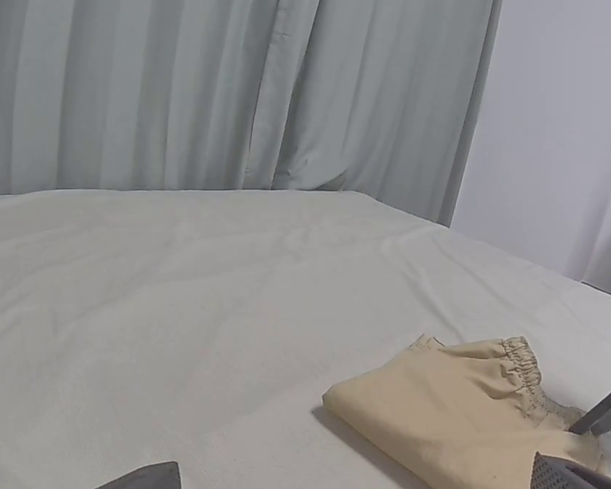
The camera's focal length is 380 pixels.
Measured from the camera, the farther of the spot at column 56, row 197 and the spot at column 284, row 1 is the spot at column 284, row 1.
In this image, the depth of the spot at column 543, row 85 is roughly 1815mm.
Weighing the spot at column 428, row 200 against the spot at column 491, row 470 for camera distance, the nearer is the spot at column 491, row 470.
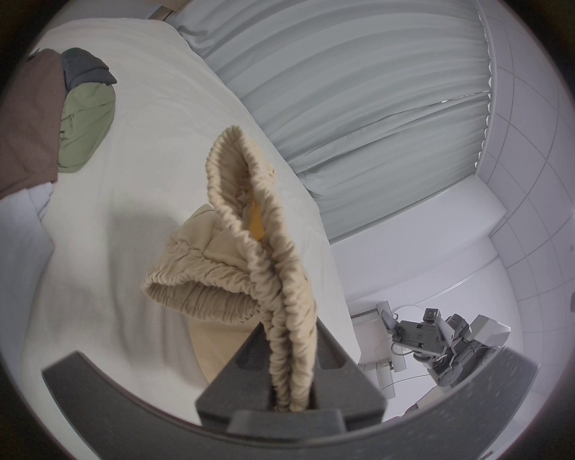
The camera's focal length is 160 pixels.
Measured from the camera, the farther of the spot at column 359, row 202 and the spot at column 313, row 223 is the spot at column 359, row 202.
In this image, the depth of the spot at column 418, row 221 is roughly 1727mm.
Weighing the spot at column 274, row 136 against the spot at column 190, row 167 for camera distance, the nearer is the spot at column 190, row 167.
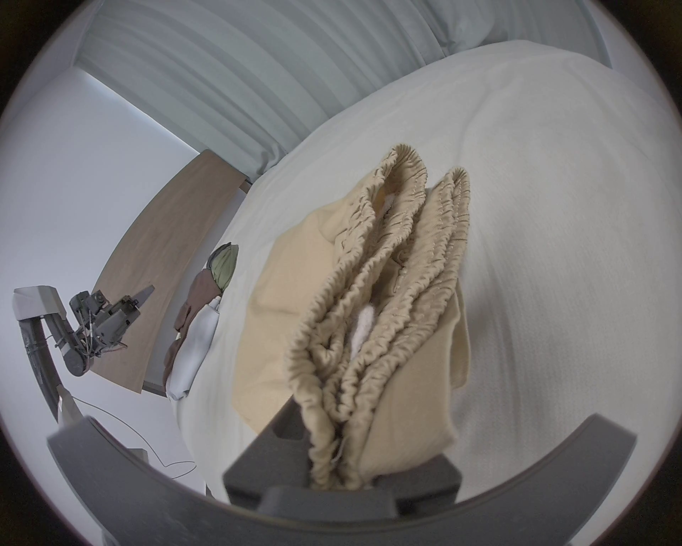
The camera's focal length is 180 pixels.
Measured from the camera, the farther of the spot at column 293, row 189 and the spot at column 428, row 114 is the spot at column 293, row 189.
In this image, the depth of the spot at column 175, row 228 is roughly 795mm.
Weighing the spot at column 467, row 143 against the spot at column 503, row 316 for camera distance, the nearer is the spot at column 503, row 316.
